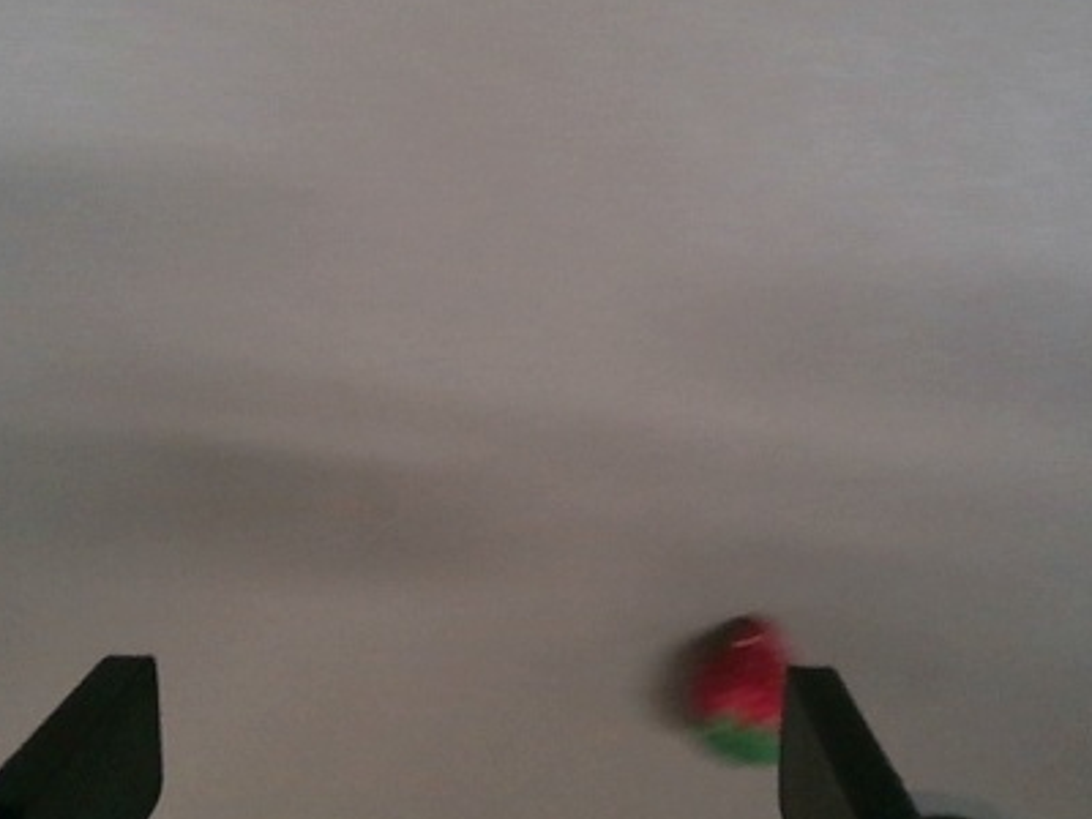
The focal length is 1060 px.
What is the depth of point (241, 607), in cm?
28.4
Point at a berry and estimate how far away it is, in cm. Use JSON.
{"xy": [741, 692], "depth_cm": 28.1}
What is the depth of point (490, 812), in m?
0.294
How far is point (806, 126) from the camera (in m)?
0.269
